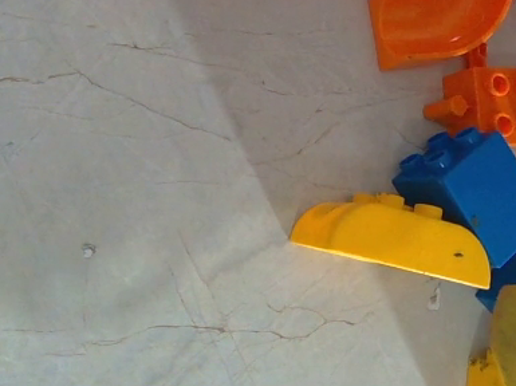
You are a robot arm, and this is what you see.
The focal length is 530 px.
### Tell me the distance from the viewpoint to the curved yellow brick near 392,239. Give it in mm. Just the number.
172

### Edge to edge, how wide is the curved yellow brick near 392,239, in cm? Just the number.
2.3

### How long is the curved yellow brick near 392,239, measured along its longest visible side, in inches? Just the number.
2.5

